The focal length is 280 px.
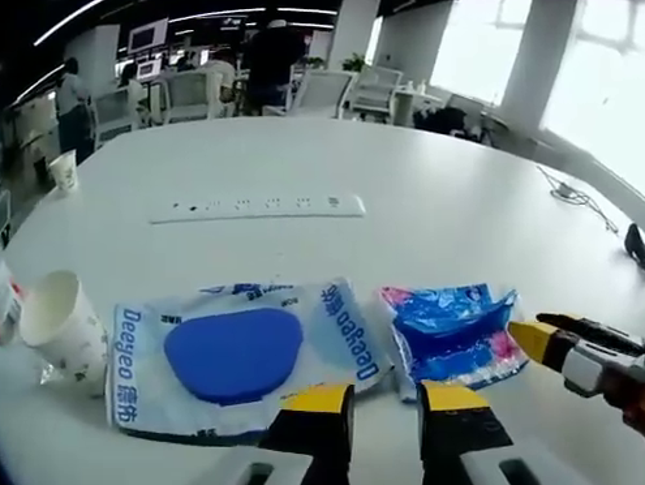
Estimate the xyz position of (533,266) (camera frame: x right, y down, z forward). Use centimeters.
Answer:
(30.0, 2.9, 31.0)

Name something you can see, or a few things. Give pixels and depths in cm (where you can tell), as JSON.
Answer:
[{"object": "tipped paper cup", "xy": [60, 325]}, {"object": "blue lid", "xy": [243, 353], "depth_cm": 18.0}, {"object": "white power strip", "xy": [257, 207], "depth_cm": 36.1}, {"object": "blue-and-pink packet", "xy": [451, 331], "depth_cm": 19.2}, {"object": "large white table", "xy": [455, 207], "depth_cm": 41.7}]

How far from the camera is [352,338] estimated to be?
0.193 metres

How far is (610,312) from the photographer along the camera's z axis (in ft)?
0.782

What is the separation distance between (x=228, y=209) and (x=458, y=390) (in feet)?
1.111

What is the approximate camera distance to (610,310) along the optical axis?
0.240 metres

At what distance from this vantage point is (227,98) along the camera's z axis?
208.7 cm

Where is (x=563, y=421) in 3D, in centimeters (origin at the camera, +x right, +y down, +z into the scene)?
(20.5, 15.7, 13.2)

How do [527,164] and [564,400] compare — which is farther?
[527,164]

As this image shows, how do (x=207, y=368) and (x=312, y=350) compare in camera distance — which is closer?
(x=207, y=368)

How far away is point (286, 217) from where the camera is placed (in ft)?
1.142

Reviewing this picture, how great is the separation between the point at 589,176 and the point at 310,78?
7.143 ft

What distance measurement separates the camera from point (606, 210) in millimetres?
694

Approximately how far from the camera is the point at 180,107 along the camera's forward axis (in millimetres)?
1754

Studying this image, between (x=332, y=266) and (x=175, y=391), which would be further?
(x=332, y=266)

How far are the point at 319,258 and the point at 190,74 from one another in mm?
2060

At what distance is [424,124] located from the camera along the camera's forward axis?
226.5 cm

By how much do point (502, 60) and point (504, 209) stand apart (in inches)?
123.05
